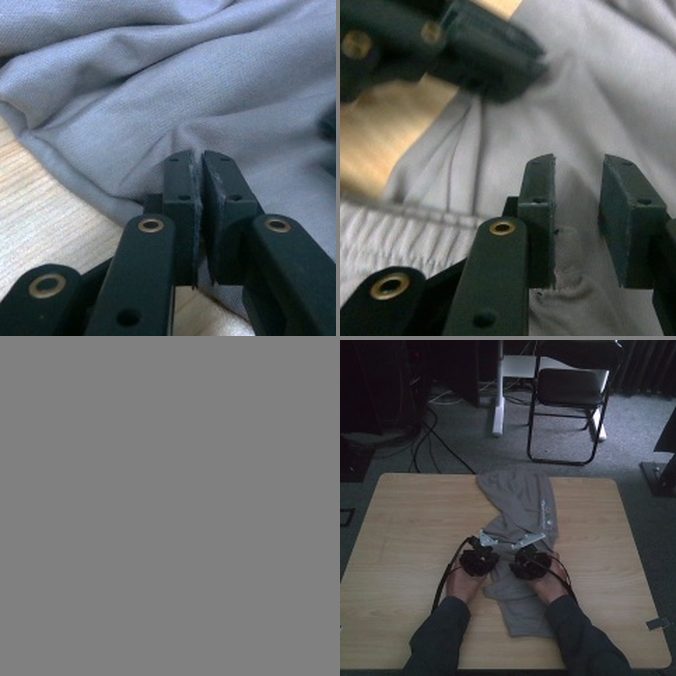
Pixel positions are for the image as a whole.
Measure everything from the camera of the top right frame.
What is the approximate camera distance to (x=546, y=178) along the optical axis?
80mm

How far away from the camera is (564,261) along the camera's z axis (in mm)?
92

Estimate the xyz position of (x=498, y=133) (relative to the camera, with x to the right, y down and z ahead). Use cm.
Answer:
(-0.3, -1.3, 11.4)

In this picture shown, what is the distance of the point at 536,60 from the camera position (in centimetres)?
11.4

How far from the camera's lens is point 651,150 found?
9.5cm

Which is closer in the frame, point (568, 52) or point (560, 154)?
point (560, 154)

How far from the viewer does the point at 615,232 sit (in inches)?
3.06

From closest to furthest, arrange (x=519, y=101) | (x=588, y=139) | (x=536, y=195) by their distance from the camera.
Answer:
1. (x=536, y=195)
2. (x=588, y=139)
3. (x=519, y=101)

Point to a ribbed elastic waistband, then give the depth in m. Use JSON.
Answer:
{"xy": [369, 231], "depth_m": 0.105}

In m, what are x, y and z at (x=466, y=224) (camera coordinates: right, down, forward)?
(-0.013, 0.019, 0.102)

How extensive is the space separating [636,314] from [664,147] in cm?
5.2

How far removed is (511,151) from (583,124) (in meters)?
0.027

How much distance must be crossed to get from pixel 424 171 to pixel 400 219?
25 millimetres

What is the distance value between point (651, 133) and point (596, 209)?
0.031 m

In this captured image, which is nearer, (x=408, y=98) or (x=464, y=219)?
(x=464, y=219)

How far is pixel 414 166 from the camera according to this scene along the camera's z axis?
12.8 cm

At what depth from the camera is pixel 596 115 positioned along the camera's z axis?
0.339 feet

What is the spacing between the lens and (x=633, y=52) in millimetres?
117
